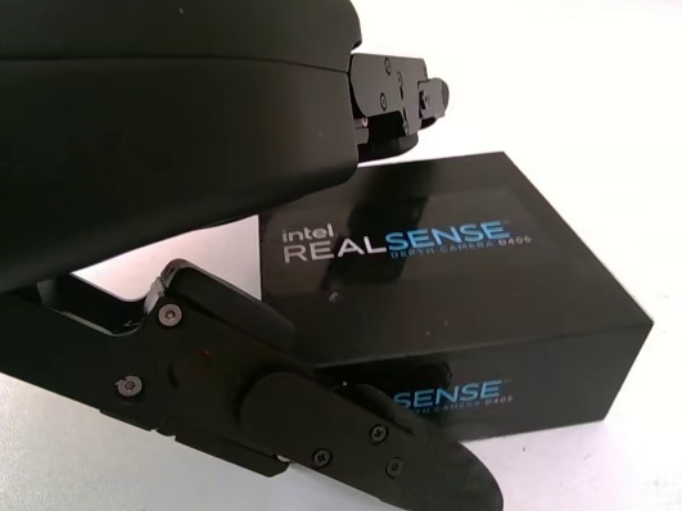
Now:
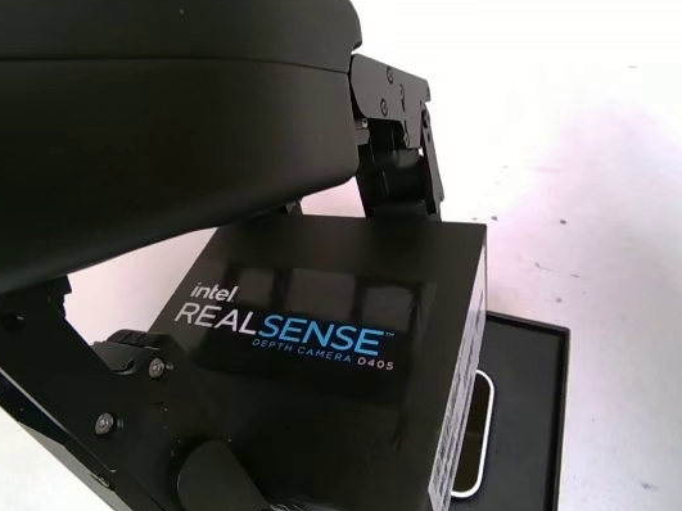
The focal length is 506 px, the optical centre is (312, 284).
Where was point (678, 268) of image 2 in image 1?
out of view
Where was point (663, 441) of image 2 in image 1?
out of view
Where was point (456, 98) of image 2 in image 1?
out of view
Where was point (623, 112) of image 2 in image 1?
out of view
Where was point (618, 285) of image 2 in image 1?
out of view
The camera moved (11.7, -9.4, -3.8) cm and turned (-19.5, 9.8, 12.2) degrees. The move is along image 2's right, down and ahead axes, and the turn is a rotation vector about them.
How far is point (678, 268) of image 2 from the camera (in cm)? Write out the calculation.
Match in image 1: out of view, so can't triangulate
Depth: about 23.2 cm
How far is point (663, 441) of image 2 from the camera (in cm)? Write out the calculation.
Match in image 1: out of view, so can't triangulate
Depth: about 19.5 cm
